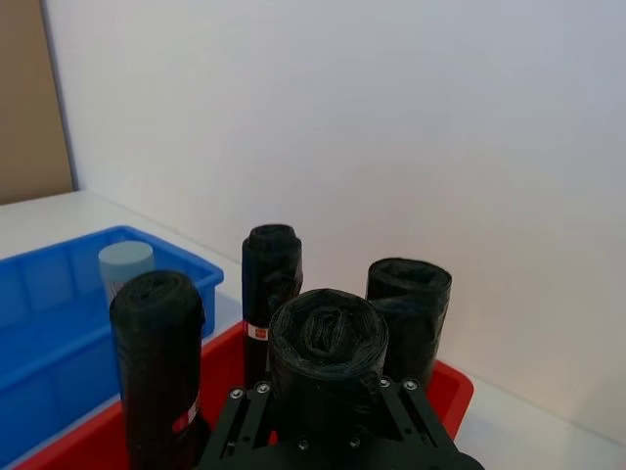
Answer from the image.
So how far away from us is the spot at (573, 369) in this picture? Answer in centimetres. Leave out the unit.
32.3

In this image, which is closer: the spot at (233, 134) or the spot at (342, 312)?
spot at (342, 312)

Along the viewing direction, how far away is the spot at (354, 17)? Answer in centimetres. Leave out the unit.
34.6

